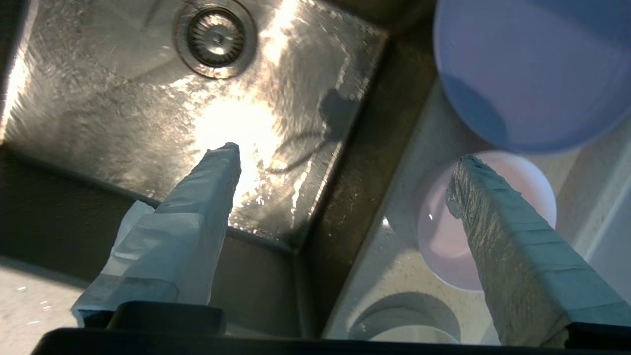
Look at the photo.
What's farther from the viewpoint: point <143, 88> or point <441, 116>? point <143, 88>
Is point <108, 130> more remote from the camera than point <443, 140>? yep
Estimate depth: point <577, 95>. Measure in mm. 279 millimeters
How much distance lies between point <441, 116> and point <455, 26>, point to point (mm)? 78 millimeters
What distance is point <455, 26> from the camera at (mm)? 268 millimeters
